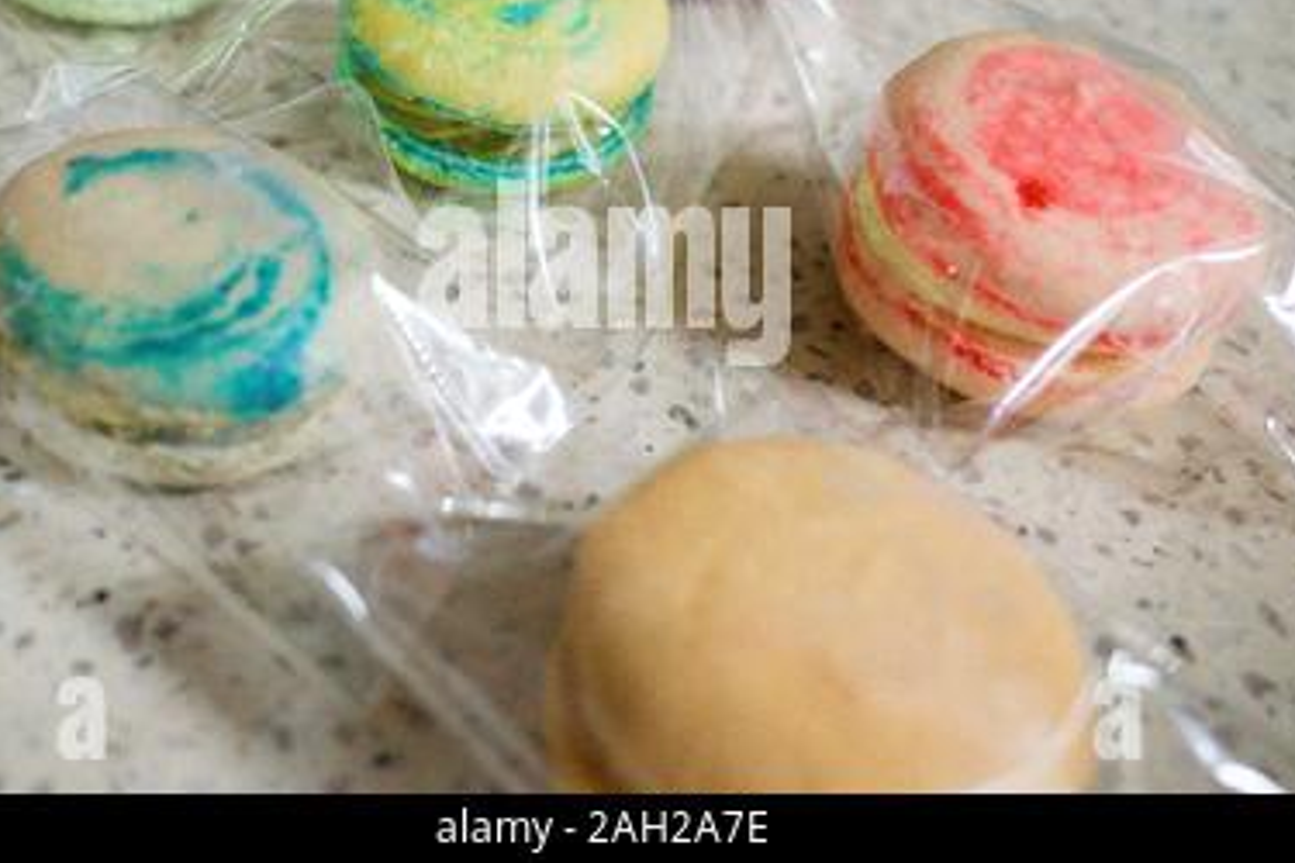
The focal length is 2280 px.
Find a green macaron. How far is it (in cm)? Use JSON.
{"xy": [502, 43], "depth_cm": 27.6}
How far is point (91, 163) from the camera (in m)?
0.253
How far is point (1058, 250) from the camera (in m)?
0.256
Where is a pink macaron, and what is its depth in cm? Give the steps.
Location: (1048, 226)
Opposite edges: (858, 170), (1258, 284)
Size in the image = sqrt((1258 - 858)**2 + (284 - 170)**2) = 416 px
Actual size ~ 4.8 cm
Depth = focal length * actual size / size in the image = 2280 * 4.8 / 416 = 26.3 cm
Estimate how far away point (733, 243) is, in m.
0.289
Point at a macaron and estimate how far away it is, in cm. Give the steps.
Location: (809, 640)
Opposite edges: (568, 619), (1086, 661)
Size in the image = sqrt((1086 - 568)**2 + (661 - 619)**2) = 520 px
Actual size ~ 5.0 cm
Depth = focal length * actual size / size in the image = 2280 * 5.0 / 520 = 21.9 cm
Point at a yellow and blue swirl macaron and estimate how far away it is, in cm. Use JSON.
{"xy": [167, 305], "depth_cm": 24.1}
